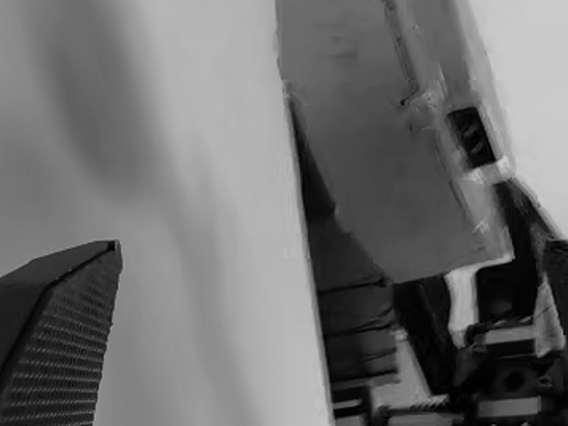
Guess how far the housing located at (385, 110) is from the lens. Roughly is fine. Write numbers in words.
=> eleven centimetres
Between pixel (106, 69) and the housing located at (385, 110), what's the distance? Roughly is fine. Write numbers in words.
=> thirteen centimetres
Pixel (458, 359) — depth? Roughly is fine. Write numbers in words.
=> twenty centimetres
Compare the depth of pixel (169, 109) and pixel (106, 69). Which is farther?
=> pixel (169, 109)
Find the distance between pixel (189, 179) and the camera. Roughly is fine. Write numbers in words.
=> twenty-eight centimetres
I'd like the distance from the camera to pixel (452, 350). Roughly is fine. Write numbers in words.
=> twenty centimetres
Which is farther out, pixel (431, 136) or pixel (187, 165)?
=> pixel (187, 165)
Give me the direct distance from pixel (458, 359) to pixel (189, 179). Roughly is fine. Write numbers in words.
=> fourteen centimetres
